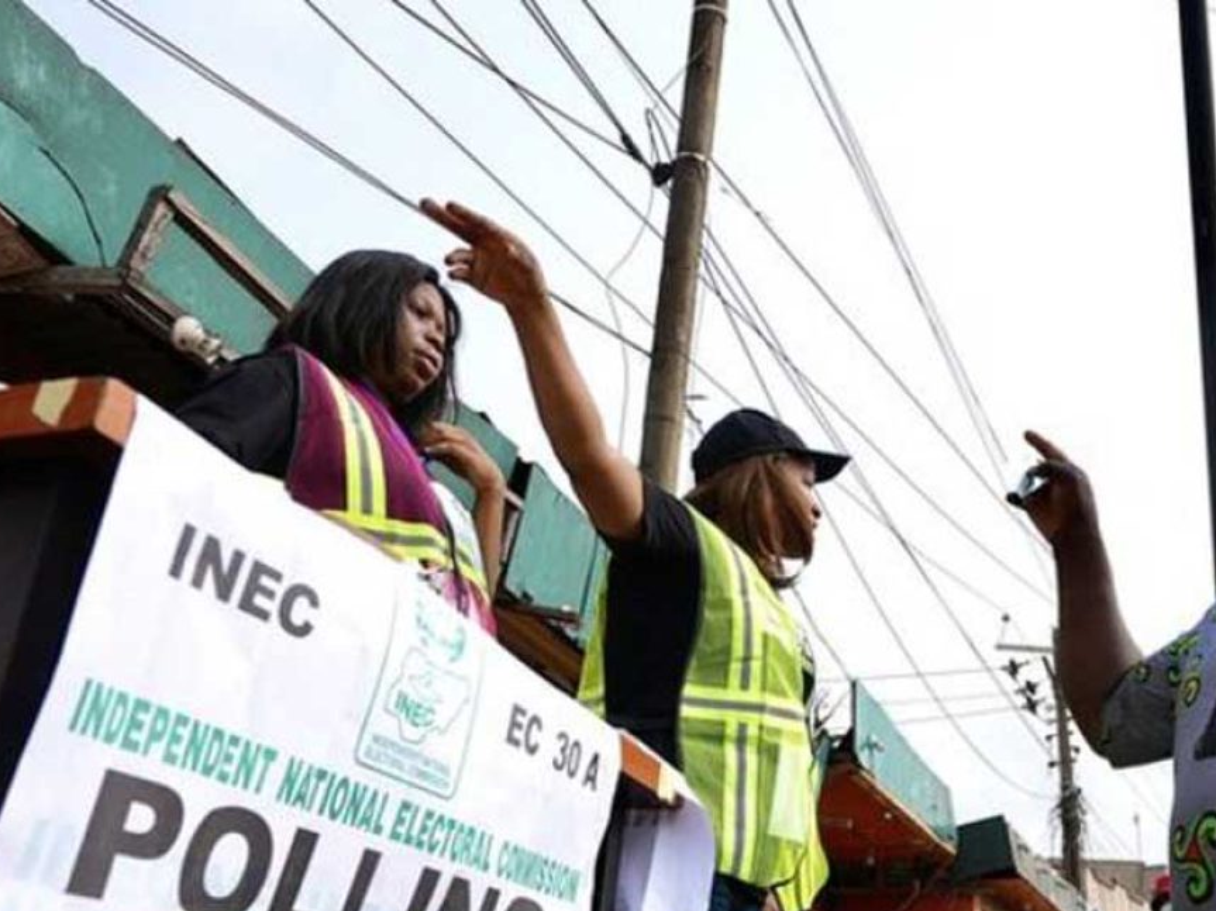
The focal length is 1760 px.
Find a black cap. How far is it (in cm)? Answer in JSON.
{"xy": [757, 442], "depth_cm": 311.5}
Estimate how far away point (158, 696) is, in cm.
150.3
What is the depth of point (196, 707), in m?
1.535
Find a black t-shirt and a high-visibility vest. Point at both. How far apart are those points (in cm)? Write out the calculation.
Black t-shirt: pixel (651, 623), depth ≈ 271.8 cm
High-visibility vest: pixel (744, 724), depth ≈ 271.2 cm
Gap in the image plane ≈ 21.2 cm
Depth gap = 271.8 − 271.2 = 0.6 cm
Distance = √(gap in the image plane² + depth gap²) = √(21.2² + 0.6²) = 21.2 cm
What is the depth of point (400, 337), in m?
2.368
